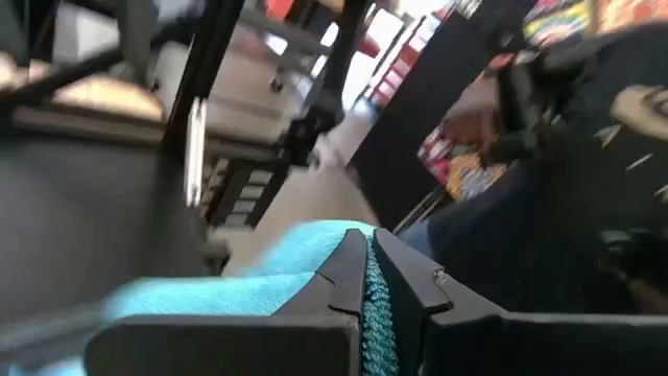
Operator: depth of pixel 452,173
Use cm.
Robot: 184.3
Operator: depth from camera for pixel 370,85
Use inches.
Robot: 147.7
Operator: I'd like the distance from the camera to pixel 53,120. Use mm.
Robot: 456
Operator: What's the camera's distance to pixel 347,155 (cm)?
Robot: 291.1
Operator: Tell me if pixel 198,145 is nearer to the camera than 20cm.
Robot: no
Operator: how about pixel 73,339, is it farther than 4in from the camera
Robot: yes
